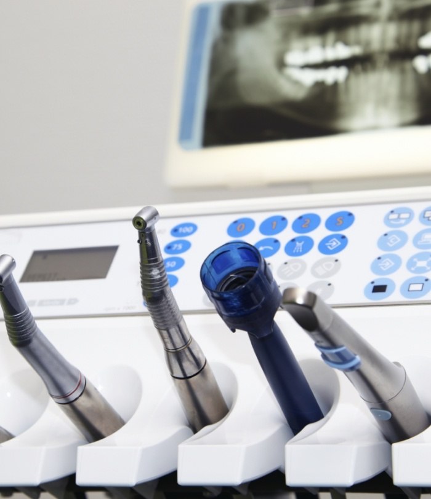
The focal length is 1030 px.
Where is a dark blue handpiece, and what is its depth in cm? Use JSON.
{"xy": [256, 318], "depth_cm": 48.7}
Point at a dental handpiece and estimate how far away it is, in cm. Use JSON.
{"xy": [175, 332], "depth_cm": 52.5}
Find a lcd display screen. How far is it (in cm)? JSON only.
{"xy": [69, 264], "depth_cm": 70.3}
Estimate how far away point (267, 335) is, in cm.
51.3
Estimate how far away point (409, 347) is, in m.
0.568
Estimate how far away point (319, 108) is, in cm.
88.7
